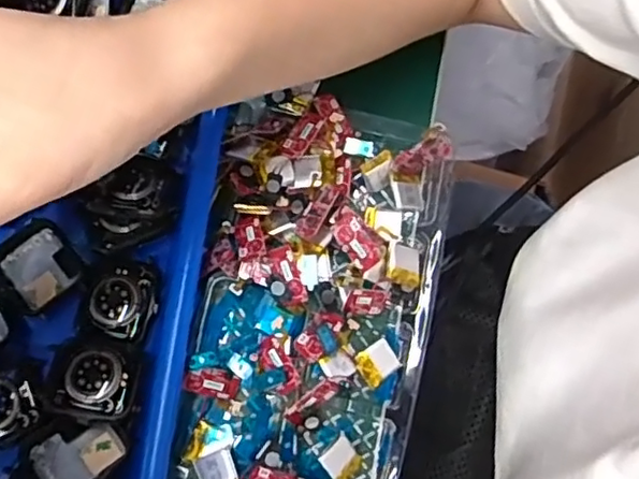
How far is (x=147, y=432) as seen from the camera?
11.81 inches

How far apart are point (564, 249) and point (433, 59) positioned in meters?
0.125

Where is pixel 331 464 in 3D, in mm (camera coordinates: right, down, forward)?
(6, 108, 314)

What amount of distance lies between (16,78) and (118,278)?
14.9 centimetres

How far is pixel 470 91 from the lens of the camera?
2.608 ft

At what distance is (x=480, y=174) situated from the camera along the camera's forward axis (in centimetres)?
81.7

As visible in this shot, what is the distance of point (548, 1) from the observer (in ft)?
0.973

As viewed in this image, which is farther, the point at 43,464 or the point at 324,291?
the point at 324,291

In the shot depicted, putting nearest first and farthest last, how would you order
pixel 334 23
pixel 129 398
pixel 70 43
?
pixel 70 43, pixel 334 23, pixel 129 398

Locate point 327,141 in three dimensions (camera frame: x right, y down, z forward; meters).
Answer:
(0.004, -0.052, 0.349)

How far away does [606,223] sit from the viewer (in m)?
0.315

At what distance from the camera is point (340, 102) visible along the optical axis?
0.359 m

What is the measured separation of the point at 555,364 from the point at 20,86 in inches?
10.70

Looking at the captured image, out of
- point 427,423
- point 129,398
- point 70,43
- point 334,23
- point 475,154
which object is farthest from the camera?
point 475,154

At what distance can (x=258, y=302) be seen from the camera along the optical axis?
1.112ft

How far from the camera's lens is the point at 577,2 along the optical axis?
0.286 meters

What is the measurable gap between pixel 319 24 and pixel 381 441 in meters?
0.203

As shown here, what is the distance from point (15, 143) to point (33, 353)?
16.3 centimetres

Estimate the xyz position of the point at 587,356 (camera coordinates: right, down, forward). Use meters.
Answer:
(0.126, 0.055, 0.311)

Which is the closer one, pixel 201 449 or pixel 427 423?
pixel 201 449

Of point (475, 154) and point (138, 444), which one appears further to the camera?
point (475, 154)

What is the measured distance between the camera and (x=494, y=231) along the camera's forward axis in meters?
0.481

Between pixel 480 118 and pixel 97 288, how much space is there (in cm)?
60.8
